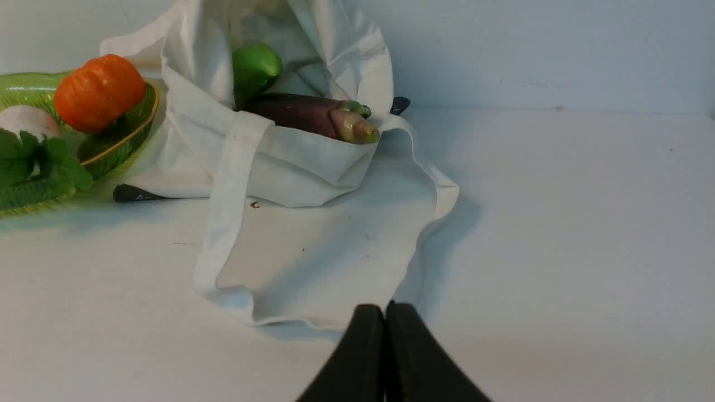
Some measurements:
Find the depth of the surface at [426, 311]. About 12.9 inches
What is the distance between the camera and the surface at [702, 200]? About 16.5 inches
Range to the surface at [234, 42]? About 19.6 inches
Check if the surface at [18, 274] is closer to camera than the surface at [15, 366]. Return a boolean. False
Compute the depth difference, the surface at [582, 173] minus the surface at [260, 135]. About 4.9 inches
